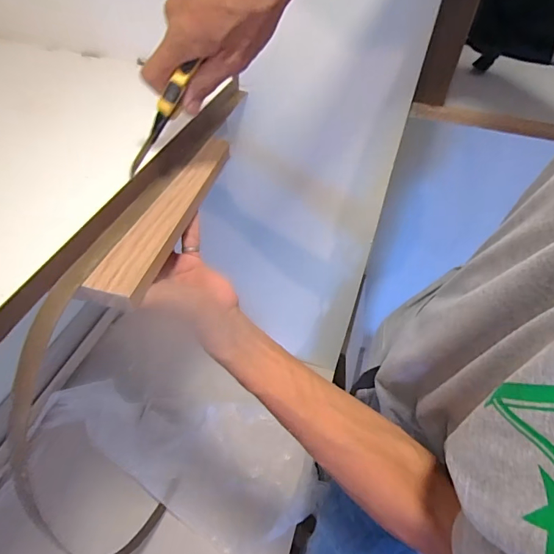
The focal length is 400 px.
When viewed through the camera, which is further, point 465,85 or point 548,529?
point 465,85

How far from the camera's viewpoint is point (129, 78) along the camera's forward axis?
1.829ft

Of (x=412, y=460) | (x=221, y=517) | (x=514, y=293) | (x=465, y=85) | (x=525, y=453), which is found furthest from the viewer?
(x=221, y=517)

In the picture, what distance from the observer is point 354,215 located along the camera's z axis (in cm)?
62.5

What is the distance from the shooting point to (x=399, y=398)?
0.403m

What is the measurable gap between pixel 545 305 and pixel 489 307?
1.22 inches

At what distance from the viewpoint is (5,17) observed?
22.83 inches

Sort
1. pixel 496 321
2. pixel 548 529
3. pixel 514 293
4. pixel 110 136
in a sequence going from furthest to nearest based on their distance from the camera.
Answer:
pixel 110 136
pixel 496 321
pixel 514 293
pixel 548 529

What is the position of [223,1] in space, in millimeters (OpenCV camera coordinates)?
(-38, -194, 281)

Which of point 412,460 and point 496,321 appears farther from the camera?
point 412,460

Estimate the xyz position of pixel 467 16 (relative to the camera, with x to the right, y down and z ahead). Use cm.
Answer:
(21.1, -28.8, 44.3)

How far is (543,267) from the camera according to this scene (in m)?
0.207

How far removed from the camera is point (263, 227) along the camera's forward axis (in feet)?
2.288

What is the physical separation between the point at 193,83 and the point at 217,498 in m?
0.702

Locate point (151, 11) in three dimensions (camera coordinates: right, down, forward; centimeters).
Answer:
(-19.5, -41.2, 62.3)

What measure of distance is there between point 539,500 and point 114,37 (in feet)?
2.525

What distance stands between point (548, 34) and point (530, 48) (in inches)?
1.00

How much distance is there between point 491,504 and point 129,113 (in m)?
0.624

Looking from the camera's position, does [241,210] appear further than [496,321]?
Yes

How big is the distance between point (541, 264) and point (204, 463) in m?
0.726

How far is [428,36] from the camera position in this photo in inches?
17.46

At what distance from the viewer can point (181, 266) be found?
1.252 feet

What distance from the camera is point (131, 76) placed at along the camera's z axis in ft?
1.823
